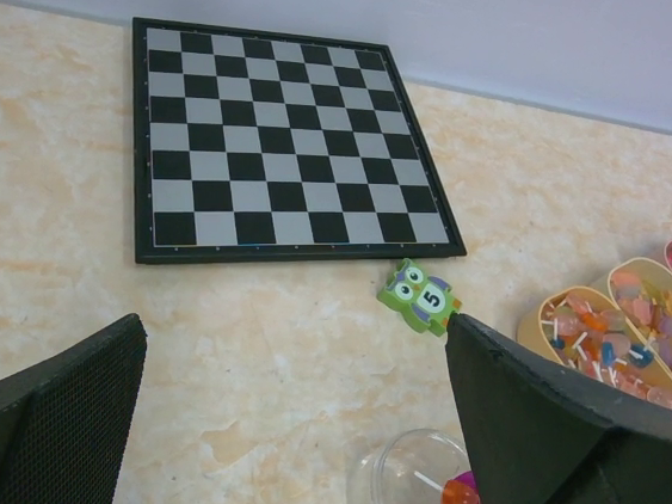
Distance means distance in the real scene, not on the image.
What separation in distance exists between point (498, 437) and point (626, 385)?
45.3 cm

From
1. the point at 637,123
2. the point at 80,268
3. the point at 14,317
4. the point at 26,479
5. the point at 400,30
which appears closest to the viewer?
the point at 26,479

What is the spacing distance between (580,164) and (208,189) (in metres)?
0.49

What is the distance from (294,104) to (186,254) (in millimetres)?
227

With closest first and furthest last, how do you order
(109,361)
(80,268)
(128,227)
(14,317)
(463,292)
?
1. (109,361)
2. (14,317)
3. (80,268)
4. (128,227)
5. (463,292)

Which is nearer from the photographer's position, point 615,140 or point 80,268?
point 80,268

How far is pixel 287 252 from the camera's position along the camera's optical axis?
1.519 feet

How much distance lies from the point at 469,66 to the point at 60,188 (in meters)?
0.53

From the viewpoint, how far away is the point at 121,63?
1.810 feet

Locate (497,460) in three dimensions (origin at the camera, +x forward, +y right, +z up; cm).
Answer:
(11.5, 3.5, -4.6)

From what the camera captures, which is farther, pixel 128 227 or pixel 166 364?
pixel 128 227

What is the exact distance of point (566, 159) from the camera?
0.69 meters

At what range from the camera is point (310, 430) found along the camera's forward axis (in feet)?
1.33

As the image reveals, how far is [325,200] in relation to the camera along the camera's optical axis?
1.665ft

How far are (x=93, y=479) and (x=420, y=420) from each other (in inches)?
14.54

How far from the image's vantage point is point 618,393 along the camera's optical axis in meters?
0.10

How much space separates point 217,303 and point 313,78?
303 millimetres

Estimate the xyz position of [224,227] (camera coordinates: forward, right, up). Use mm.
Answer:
(456, -100, 22)

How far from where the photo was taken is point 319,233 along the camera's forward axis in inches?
19.07

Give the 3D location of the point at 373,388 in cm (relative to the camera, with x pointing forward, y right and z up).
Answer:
(44.2, 3.0, -11.7)

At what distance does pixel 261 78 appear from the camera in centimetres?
57.4

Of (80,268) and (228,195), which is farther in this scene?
(228,195)

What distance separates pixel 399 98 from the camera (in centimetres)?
62.6
